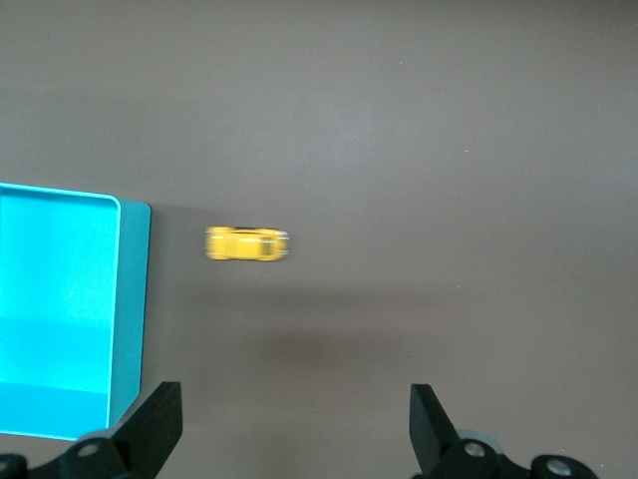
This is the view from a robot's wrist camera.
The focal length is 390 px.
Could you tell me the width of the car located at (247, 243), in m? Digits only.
0.043

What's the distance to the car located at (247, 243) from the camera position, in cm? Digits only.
54.1

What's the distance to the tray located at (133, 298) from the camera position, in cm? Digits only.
50.7

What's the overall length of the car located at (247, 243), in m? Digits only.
0.117

